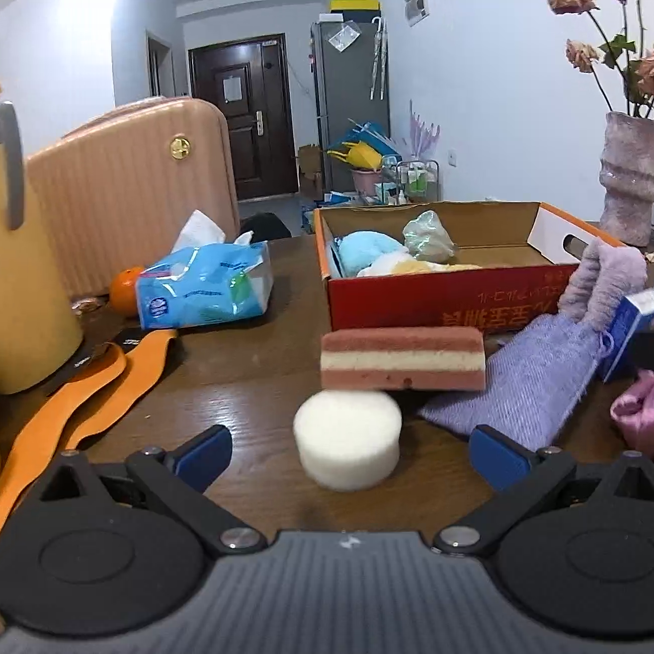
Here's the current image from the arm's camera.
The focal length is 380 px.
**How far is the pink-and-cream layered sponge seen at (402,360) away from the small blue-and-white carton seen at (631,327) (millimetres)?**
175 millimetres

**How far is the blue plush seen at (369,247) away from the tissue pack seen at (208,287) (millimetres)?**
185 millimetres

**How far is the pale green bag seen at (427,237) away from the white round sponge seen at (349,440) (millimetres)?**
307 millimetres

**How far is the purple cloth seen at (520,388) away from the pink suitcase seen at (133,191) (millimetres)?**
452 millimetres

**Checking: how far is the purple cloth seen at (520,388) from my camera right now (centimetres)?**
20.7 centimetres

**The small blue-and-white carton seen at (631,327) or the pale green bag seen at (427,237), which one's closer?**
the small blue-and-white carton

